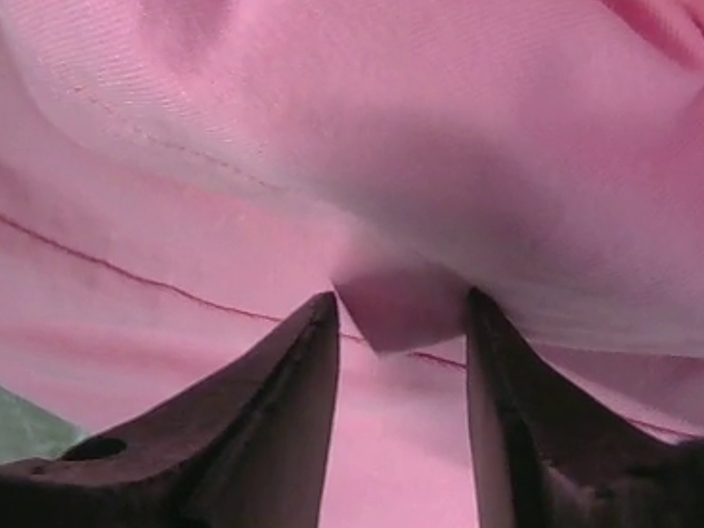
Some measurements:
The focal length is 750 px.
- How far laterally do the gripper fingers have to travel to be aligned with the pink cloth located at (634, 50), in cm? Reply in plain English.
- The sideways correction needed to align the end effector with the pink cloth located at (634, 50) is 3.2 cm right.
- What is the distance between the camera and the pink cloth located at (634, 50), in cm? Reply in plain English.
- The pink cloth located at (634, 50) sits 9.7 cm from the camera.
